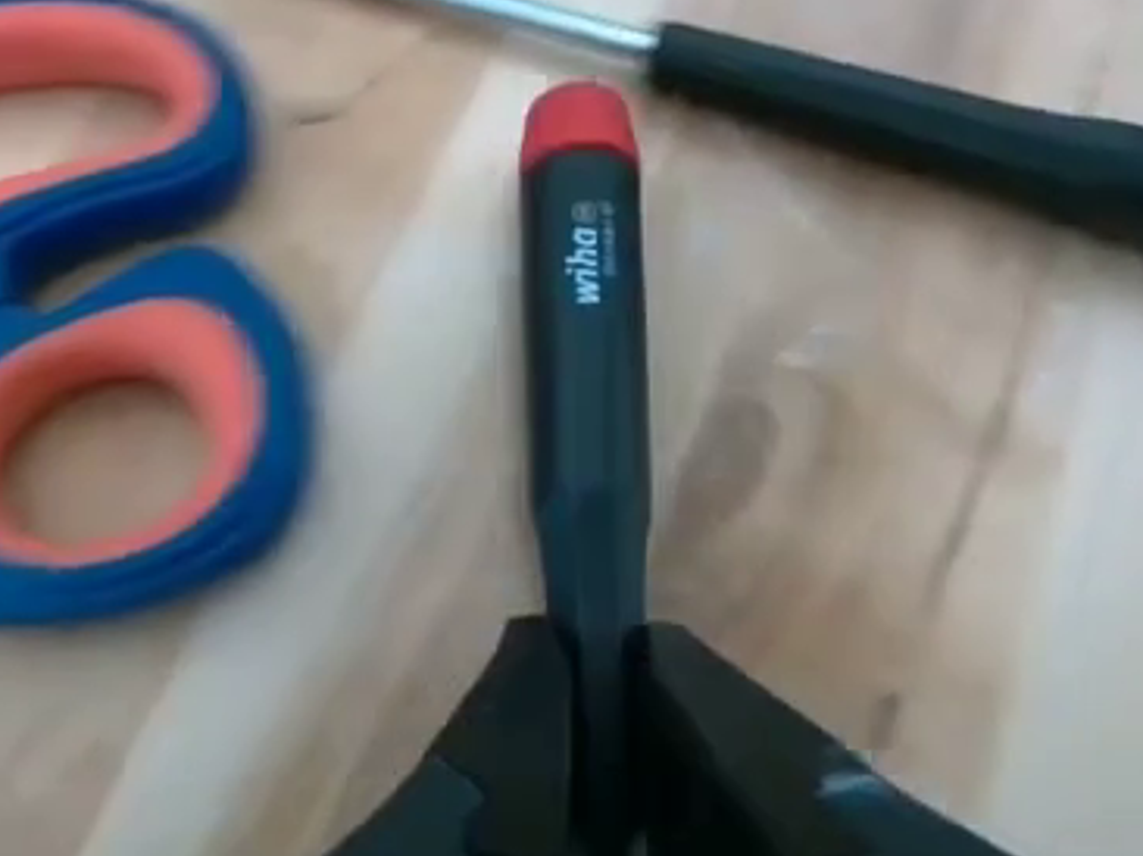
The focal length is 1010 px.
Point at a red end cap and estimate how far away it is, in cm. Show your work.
Position in the image: (576, 117)
Edge pixels: (526, 128), (628, 119)
Apparent size = √((628 − 526)² + (128 − 119)²) = 102 px
Actual size ≈ 1.1 cm
Distance = focal length × actual size ÷ apparent size = 1010 × 1.1 ÷ 102 = 10.9 cm
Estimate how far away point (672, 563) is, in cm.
10.7
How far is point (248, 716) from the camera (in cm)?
9.9
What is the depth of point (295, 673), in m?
0.100
